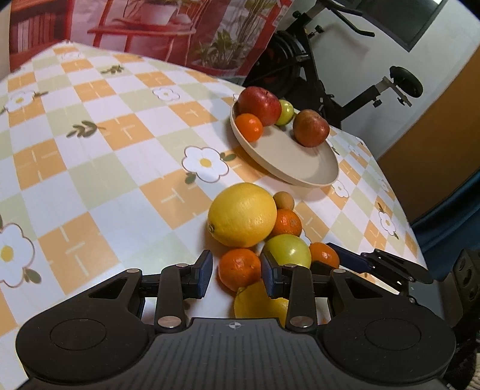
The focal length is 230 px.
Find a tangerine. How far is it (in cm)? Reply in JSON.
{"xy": [249, 125], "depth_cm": 28.4}
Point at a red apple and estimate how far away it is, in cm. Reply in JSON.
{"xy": [255, 100], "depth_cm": 29.2}
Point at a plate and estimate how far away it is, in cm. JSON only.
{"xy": [297, 164], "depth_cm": 32.8}
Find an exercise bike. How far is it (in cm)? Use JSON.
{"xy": [287, 54], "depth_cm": 106.7}
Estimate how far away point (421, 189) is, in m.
0.667
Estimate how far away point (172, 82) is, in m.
0.335
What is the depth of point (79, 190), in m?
0.170
